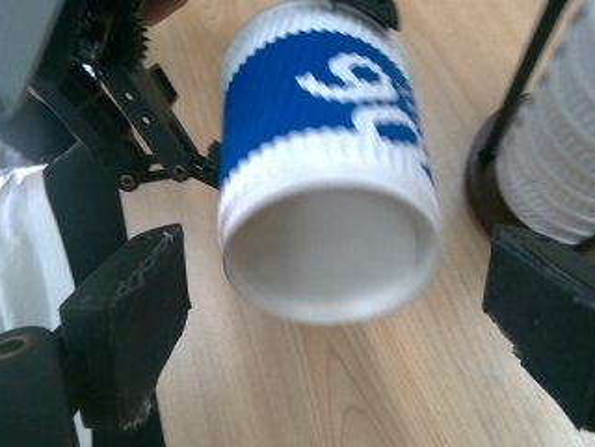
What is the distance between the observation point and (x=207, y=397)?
0.218 metres

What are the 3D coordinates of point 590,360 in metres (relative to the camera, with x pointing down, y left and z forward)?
(0.022, -0.048, 0.065)

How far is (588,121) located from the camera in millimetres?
128

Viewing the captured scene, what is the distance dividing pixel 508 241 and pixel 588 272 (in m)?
0.017

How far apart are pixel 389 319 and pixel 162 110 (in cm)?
14.8

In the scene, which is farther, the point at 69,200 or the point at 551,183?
the point at 69,200

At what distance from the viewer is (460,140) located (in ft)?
0.771

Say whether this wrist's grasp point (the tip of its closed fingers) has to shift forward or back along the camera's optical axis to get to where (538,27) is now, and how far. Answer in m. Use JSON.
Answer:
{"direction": "forward", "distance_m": 0.023}

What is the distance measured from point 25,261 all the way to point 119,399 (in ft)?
1.088

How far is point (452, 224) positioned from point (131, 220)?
0.200 m

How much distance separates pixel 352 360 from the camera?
0.209 metres

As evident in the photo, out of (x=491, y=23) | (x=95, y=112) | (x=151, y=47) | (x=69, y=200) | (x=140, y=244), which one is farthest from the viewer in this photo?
(x=69, y=200)

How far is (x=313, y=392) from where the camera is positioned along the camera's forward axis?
0.208 metres

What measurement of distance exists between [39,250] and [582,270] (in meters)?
0.381

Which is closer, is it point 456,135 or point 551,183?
point 551,183

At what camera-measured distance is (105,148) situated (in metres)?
0.156

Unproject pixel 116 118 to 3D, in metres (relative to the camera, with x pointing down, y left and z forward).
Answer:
(-0.040, 0.070, 0.155)

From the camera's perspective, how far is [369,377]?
204 mm

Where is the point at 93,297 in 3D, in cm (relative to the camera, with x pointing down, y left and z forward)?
(1.1, 3.2, 6.3)

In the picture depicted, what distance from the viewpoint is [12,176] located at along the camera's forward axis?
1.286 ft

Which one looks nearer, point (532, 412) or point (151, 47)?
point (532, 412)

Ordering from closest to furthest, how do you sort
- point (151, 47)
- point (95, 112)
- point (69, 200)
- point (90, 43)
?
point (90, 43) < point (95, 112) < point (151, 47) < point (69, 200)

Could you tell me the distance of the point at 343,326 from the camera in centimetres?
21.5

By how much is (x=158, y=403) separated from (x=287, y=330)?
0.268 feet

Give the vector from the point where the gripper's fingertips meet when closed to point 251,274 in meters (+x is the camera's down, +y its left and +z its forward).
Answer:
(0.009, 0.023, 0.006)

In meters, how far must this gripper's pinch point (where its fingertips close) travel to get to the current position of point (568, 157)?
0.100

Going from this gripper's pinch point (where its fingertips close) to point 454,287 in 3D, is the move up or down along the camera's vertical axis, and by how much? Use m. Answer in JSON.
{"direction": "down", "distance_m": 0.027}
